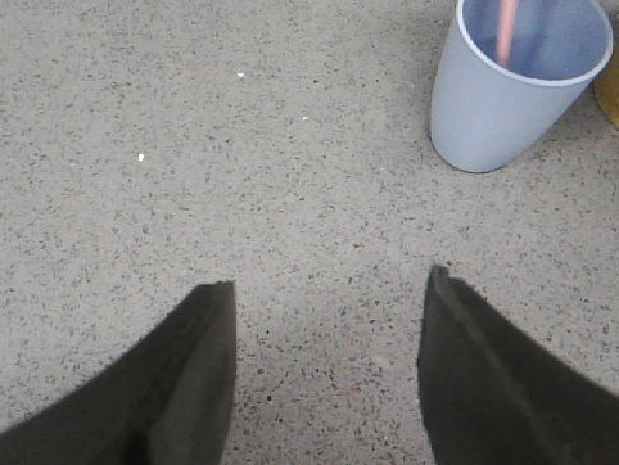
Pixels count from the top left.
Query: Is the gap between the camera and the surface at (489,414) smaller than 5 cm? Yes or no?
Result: No.
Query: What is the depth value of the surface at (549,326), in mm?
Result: 346 mm.
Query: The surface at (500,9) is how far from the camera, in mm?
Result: 332 mm.
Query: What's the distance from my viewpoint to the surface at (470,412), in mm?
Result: 94 mm.
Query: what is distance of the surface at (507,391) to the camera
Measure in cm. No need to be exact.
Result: 8 cm.
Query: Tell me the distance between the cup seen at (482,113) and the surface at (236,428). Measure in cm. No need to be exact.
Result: 20 cm.
